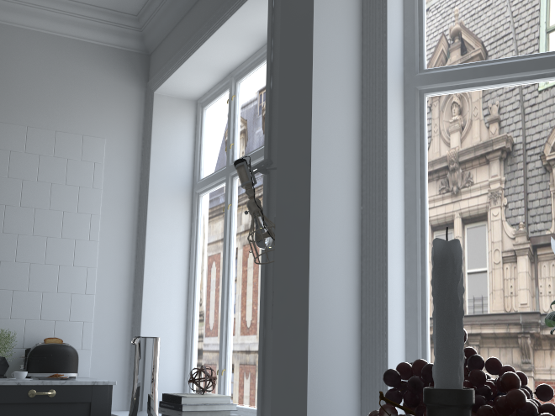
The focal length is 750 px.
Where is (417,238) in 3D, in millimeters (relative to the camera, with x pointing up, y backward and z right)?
(-116, -2824, 535)

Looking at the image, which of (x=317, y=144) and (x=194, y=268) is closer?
(x=317, y=144)

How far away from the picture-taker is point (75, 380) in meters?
4.03

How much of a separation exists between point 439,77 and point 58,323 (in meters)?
2.79

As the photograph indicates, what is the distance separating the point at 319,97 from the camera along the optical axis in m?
2.48

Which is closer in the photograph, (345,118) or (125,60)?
(345,118)

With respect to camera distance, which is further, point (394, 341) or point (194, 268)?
point (194, 268)

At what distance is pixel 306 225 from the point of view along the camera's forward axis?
2367 mm

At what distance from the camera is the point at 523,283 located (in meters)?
2.65

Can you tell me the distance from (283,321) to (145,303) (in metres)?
2.49

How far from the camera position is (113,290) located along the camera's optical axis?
15.4ft

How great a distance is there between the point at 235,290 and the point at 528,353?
6.53 feet

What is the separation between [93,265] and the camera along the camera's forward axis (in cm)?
467

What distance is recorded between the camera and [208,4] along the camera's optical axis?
411cm

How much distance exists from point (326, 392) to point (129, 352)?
2579 mm

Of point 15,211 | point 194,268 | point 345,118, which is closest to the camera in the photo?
point 345,118

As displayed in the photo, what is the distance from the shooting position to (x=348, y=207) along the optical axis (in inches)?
102

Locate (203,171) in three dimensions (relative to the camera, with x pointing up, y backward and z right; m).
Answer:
(0.24, -4.93, -0.48)

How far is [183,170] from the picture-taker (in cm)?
495

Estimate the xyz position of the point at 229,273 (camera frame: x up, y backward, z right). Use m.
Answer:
(-0.38, -4.30, -0.27)

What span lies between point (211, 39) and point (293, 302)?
7.16 feet

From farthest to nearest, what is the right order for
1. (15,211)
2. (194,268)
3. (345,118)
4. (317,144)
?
1. (194,268)
2. (15,211)
3. (345,118)
4. (317,144)

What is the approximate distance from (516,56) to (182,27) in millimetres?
2291
